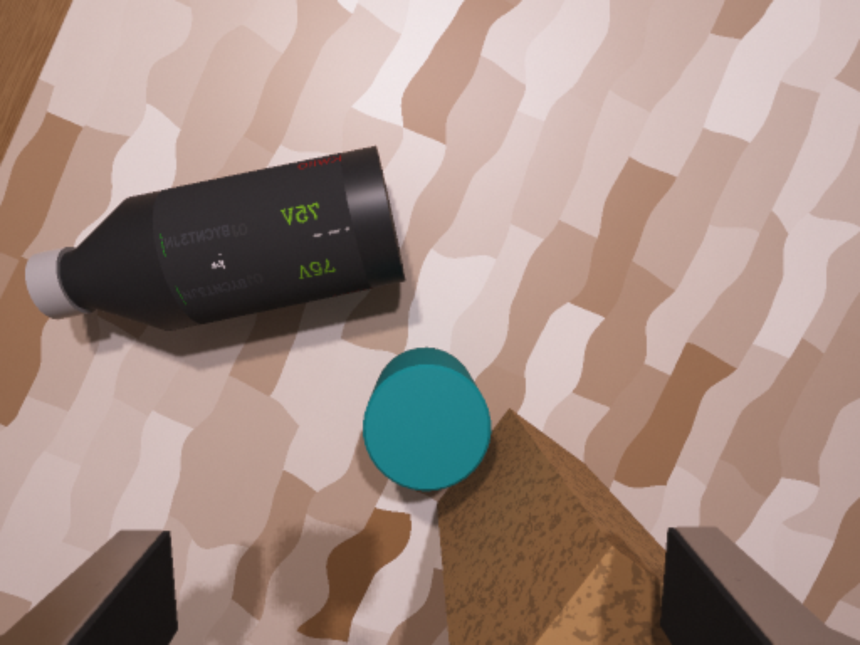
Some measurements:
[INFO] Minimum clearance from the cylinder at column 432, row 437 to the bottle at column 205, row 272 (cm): 3.3
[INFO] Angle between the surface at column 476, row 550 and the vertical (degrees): 0
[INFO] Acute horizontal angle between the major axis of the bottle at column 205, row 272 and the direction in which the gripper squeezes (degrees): 12
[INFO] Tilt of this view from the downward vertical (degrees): 4
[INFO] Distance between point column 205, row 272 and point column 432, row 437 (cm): 11.0
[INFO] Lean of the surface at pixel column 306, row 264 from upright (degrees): 59
